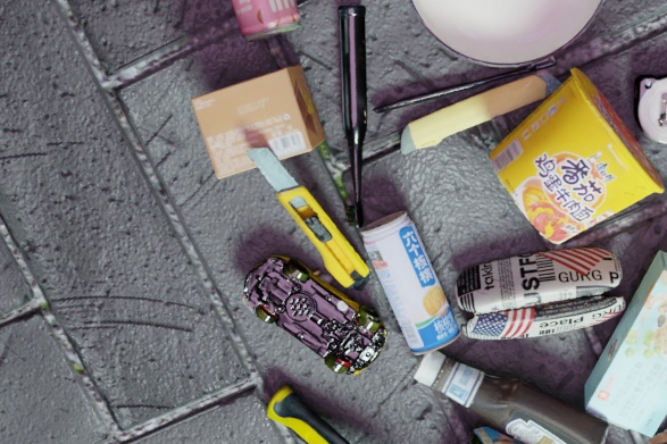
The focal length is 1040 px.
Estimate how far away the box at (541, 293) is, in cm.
102.5
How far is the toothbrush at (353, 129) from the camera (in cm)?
100.2
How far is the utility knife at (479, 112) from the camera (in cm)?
99.6
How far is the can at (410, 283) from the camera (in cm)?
102.2
